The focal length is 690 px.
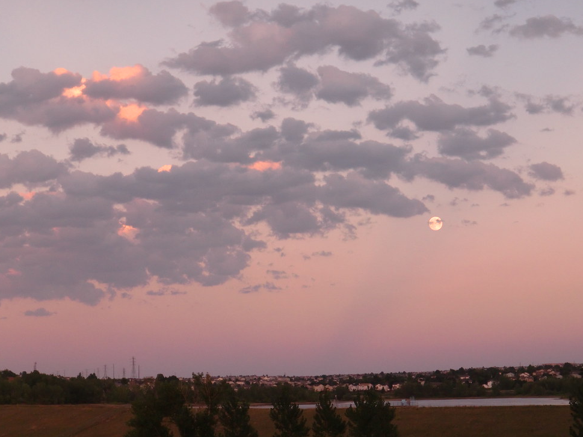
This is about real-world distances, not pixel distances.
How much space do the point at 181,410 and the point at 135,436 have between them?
481 centimetres

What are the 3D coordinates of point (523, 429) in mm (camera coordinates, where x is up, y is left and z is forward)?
(-23476, -25715, 77138)

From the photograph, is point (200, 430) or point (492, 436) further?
point (492, 436)

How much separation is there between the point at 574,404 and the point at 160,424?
36274 mm

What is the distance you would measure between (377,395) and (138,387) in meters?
28.9

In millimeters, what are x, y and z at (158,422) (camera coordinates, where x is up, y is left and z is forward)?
(-18942, 12297, 64205)

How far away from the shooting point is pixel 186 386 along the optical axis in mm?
78331

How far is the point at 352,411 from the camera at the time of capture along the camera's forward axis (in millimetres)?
63320

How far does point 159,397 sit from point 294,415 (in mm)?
13585

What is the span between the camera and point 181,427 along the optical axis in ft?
205

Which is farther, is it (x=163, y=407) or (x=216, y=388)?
(x=216, y=388)

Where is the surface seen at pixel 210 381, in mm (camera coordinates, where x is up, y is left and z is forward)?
(-18583, 9210, 78708)

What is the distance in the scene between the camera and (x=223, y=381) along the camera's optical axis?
254 ft

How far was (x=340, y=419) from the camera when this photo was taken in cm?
6754

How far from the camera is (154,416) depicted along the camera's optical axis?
64203 mm

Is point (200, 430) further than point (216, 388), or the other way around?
point (216, 388)

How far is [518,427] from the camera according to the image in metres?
78.2

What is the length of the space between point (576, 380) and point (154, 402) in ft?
122

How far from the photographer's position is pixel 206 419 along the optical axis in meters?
63.2

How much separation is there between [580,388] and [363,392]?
25227 mm

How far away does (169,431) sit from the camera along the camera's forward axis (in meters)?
71.6
